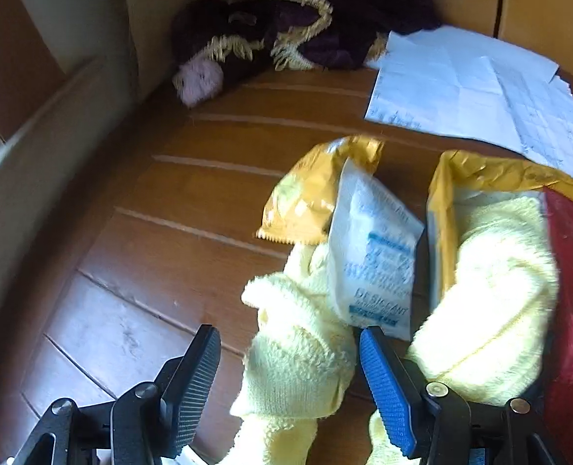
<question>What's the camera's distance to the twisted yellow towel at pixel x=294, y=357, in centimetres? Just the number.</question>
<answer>11</answer>
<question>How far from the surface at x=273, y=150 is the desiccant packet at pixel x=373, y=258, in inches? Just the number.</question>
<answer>6</answer>
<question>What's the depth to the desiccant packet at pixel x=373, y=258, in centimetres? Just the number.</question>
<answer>13</answer>
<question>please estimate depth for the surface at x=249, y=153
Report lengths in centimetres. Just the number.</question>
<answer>24</answer>
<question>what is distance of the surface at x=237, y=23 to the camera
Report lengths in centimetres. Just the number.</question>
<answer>30</answer>
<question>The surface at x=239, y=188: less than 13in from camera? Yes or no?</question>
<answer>Yes.</answer>
